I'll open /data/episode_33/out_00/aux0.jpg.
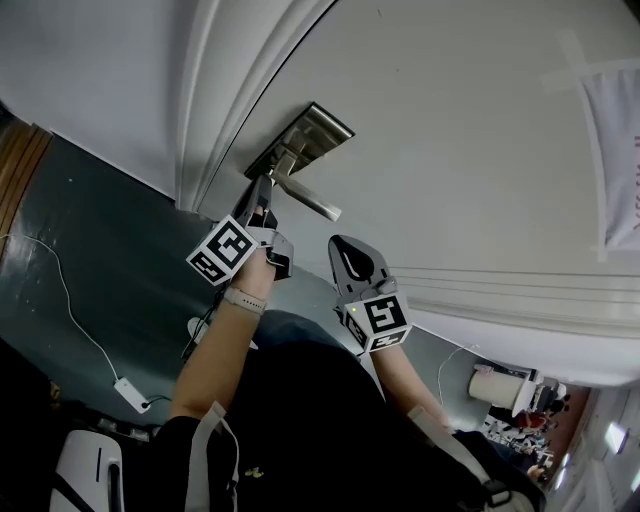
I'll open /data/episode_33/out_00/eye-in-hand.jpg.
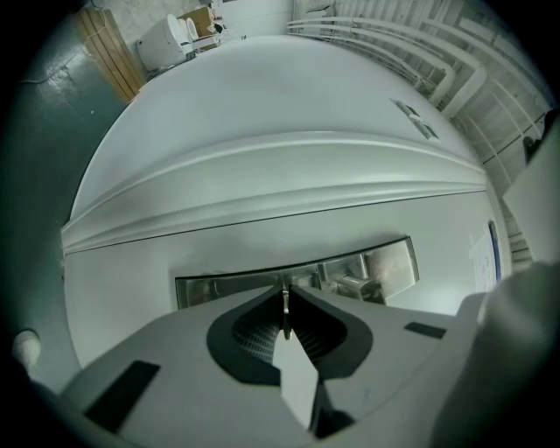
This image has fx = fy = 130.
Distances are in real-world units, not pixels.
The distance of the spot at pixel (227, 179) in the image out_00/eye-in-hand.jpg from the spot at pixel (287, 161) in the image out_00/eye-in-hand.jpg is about 8.2 centimeters.
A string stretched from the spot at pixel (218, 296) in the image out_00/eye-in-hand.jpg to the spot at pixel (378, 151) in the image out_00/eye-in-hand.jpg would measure 30.3 centimeters.
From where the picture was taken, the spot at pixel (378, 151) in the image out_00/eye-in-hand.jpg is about 17.0 centimeters away.
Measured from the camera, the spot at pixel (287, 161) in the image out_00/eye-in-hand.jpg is 16.4 centimeters away.
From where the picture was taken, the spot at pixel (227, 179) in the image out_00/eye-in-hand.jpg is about 16.0 centimeters away.
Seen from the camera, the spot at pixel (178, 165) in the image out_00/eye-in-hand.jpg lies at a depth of 15.5 centimeters.
